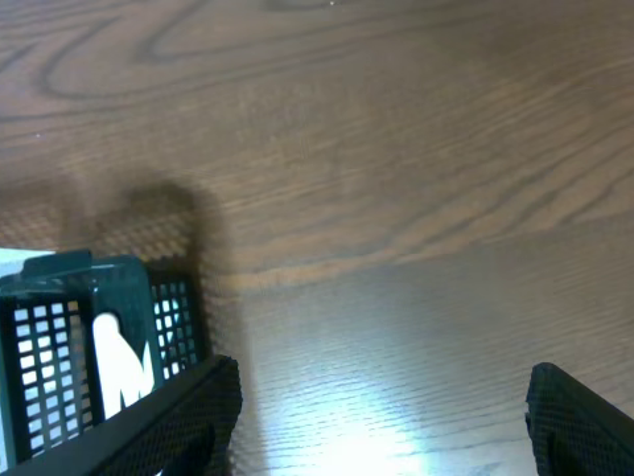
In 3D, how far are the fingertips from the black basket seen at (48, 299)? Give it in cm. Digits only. 38.4
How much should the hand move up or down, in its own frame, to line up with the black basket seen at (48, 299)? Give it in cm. down by 12.6
